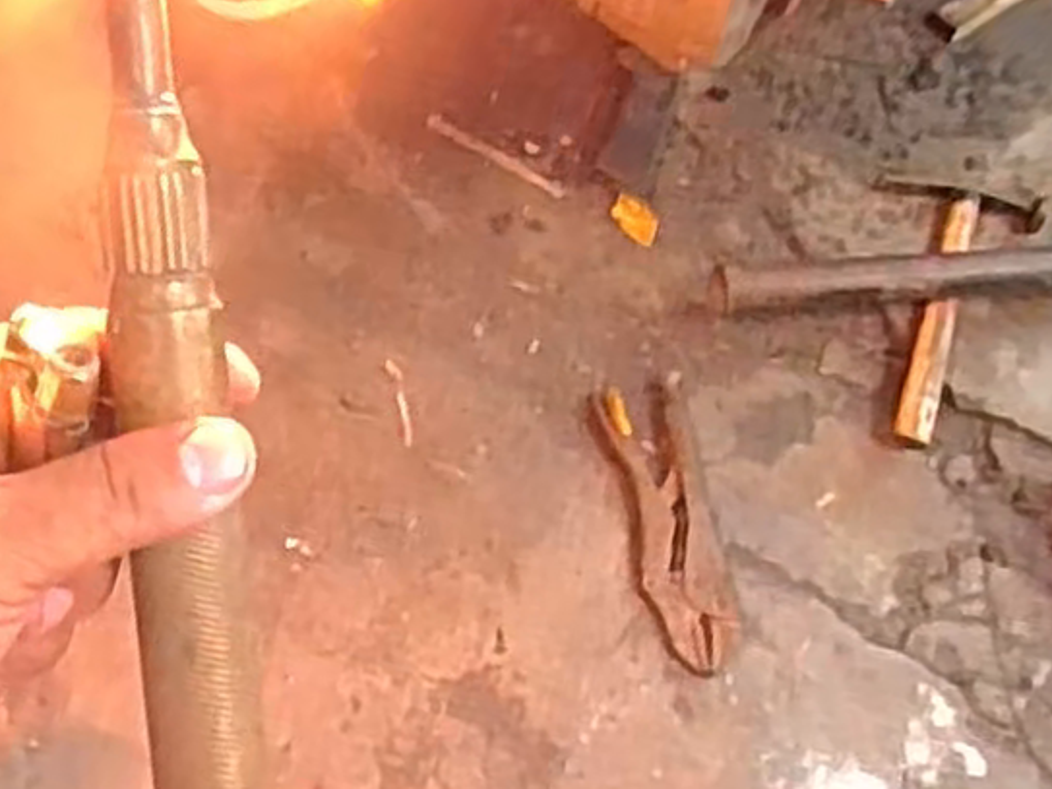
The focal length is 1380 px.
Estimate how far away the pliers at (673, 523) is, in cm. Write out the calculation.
Opposite edges: (650, 384), (721, 670)
True size across the view: about 20.0 cm
Size in the image = sqrt((721 - 650)^2 + (670 - 384)^2) = 295 px
Distance from the camera = focal length * true size / size in the image = 1380 * 20.0 / 295 = 93.6 cm
